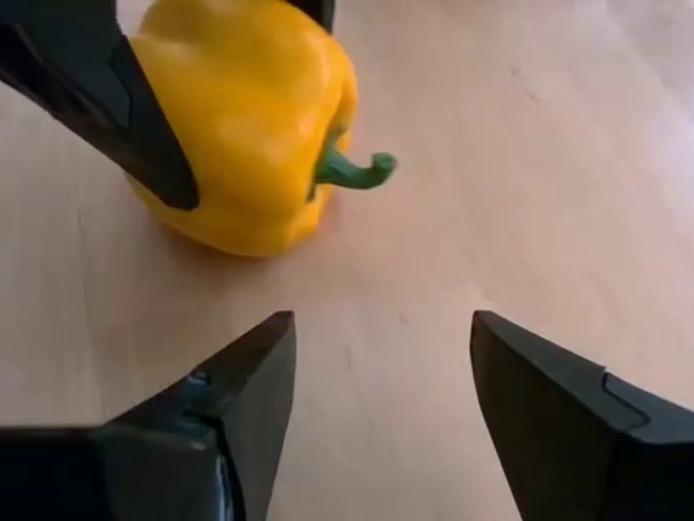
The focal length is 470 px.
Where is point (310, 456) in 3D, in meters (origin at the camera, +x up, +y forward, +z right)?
(-0.064, 0.153, -0.012)

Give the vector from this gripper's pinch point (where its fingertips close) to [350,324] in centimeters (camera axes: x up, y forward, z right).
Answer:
(-0.5, 6.4, -0.9)

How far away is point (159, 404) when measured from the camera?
6.6cm

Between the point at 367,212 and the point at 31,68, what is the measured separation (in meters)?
0.13

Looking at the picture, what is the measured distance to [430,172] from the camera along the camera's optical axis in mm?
206

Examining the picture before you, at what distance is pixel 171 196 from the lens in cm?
12.8

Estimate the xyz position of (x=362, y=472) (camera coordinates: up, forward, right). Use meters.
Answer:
(-0.069, 0.152, 0.005)

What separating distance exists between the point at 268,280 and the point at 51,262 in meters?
0.08

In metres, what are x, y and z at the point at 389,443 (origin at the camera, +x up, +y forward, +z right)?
(-0.061, 0.157, 0.014)

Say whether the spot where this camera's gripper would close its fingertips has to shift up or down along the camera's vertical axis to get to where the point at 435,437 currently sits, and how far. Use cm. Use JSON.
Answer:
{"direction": "down", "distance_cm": 4.1}

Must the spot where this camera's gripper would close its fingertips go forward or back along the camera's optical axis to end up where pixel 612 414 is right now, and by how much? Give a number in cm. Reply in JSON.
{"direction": "back", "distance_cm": 4.7}

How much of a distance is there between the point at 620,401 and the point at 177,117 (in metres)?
0.11

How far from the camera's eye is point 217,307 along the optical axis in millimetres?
171

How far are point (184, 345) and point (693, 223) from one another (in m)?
0.22

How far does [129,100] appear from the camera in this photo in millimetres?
103

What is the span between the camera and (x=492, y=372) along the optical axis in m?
0.10

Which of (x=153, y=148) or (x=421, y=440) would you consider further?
(x=421, y=440)

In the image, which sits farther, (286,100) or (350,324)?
(350,324)

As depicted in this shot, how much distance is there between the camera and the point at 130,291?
0.560ft

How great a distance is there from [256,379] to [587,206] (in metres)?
0.18

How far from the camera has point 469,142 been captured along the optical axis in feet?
0.71

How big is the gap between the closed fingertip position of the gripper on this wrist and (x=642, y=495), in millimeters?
59

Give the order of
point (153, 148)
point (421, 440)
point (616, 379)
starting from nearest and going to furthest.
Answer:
point (616, 379)
point (153, 148)
point (421, 440)

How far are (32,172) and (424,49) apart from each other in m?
0.19

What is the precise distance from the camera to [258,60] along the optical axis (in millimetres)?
126

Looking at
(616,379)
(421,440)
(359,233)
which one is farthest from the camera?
(359,233)
